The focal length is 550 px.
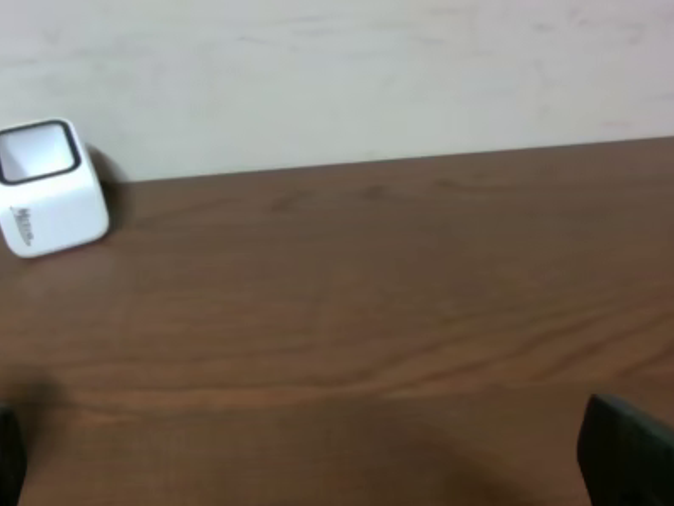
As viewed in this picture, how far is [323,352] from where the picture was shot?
1.152 ft

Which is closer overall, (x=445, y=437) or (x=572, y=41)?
(x=445, y=437)

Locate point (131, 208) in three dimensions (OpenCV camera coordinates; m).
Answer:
(-0.207, -0.045, 0.539)

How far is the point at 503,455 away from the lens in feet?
0.927

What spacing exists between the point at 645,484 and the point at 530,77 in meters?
0.571

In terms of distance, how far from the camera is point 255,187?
0.570 m

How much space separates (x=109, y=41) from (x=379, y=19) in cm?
26.5

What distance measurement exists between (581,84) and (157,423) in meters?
0.538

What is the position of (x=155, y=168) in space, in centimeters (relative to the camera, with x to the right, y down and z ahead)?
(-20.1, -9.3, 59.3)

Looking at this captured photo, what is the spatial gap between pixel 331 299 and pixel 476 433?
0.143 metres

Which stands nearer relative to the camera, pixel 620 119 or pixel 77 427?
pixel 77 427

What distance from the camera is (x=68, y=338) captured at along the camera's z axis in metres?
0.370

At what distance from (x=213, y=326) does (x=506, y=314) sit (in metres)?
0.199

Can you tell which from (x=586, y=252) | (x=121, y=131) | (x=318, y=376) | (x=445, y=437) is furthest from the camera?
(x=121, y=131)

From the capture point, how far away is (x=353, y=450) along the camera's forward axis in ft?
0.941

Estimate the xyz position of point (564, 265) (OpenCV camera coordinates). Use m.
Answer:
(0.169, 0.010, 0.426)

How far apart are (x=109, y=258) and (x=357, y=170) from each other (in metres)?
0.271

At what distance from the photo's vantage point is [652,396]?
0.314 metres

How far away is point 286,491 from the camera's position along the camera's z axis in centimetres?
26.7

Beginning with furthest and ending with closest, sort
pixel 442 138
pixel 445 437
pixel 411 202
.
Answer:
pixel 442 138, pixel 411 202, pixel 445 437

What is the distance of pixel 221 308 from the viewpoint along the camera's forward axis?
1.296ft

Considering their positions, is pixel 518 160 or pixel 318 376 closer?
pixel 318 376

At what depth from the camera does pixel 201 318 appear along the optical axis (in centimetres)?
38.4
